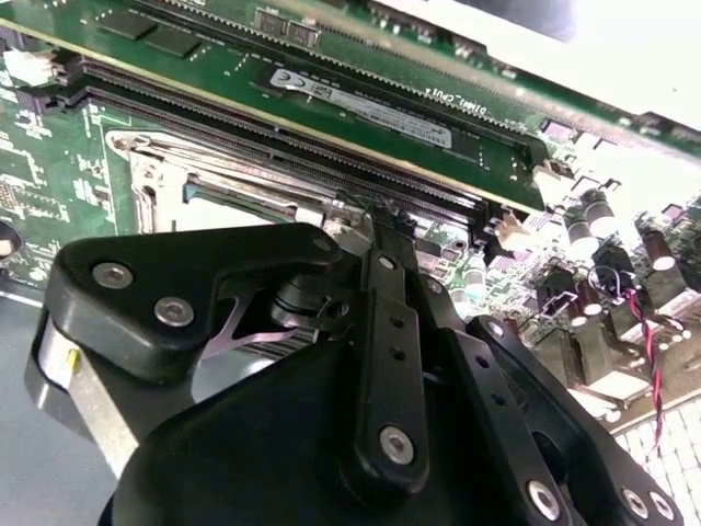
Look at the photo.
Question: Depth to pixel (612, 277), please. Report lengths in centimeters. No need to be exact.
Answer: It's 14 cm away.

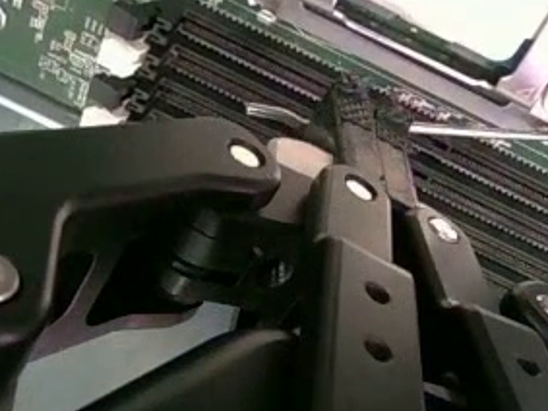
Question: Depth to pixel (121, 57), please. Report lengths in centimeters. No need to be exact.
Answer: It's 18 cm away.

